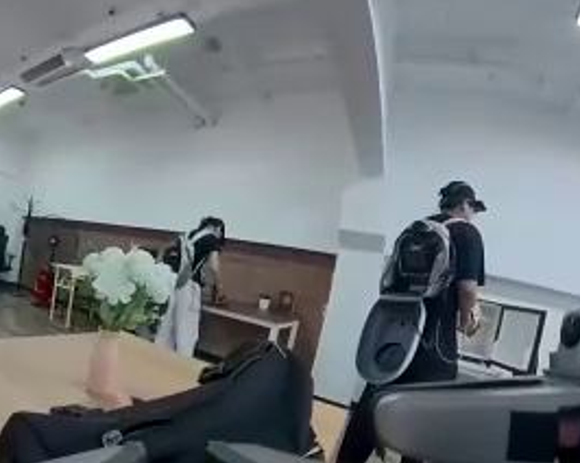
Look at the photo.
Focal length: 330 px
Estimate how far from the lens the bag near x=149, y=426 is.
Around 0.19 metres.
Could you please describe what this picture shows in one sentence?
Two people wearing dark tops and backpacks stand in a white-walled room, with a pink vase of white flowers and a black fabric item in the foreground.
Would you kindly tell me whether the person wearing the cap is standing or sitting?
The person wearing the cap is standing.
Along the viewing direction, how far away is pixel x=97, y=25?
The camera is 2.87 metres from pixel x=97, y=25.
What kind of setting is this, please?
An indoor room with tables
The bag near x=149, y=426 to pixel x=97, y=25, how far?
It comes to 4.02 metres.
